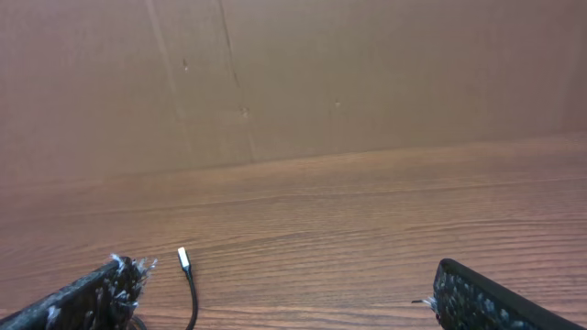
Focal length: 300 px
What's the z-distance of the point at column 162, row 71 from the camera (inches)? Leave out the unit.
23.8
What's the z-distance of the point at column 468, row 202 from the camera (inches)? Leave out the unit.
16.3
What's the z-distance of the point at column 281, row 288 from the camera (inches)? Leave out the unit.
13.0
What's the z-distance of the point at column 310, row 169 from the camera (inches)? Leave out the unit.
23.1
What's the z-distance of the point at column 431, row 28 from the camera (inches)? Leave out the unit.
20.3
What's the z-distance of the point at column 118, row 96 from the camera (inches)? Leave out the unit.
25.0
